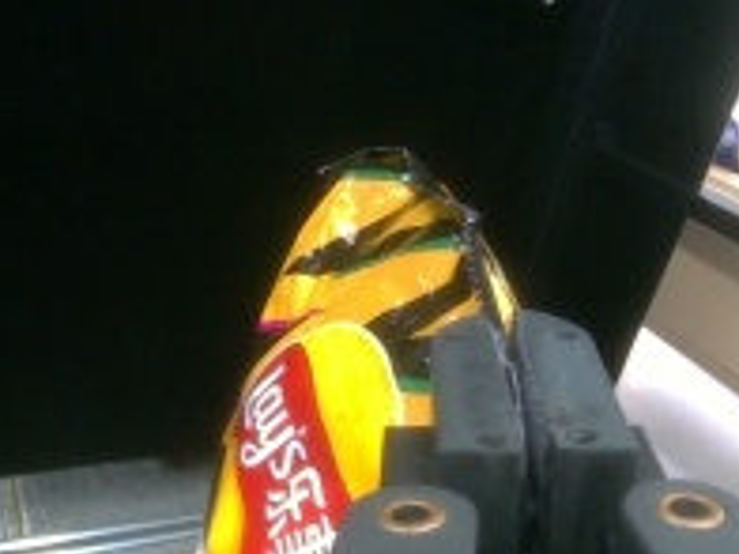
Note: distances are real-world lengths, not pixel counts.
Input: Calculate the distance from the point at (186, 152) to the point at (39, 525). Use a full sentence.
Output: The point at (186, 152) and the point at (39, 525) are 688 mm apart.
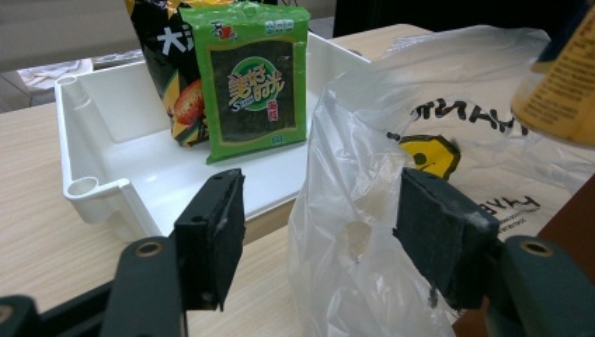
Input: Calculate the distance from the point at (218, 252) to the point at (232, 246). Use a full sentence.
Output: The point at (218, 252) and the point at (232, 246) are 13 mm apart.
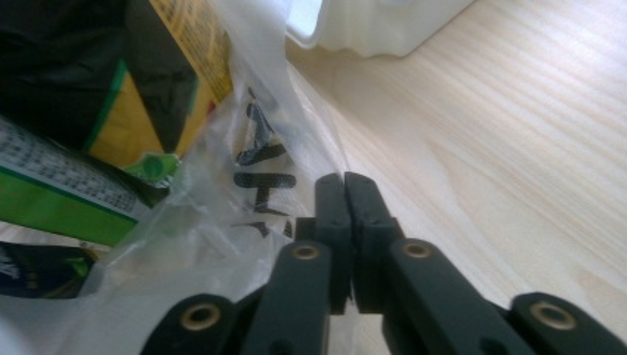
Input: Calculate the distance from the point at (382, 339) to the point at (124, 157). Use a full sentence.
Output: The point at (382, 339) and the point at (124, 157) are 118 mm apart.
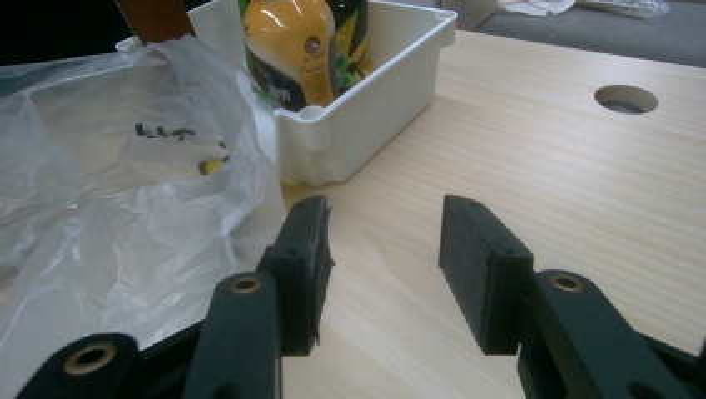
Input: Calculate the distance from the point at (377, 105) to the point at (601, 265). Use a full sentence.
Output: The point at (377, 105) and the point at (601, 265) are 186 mm apart.
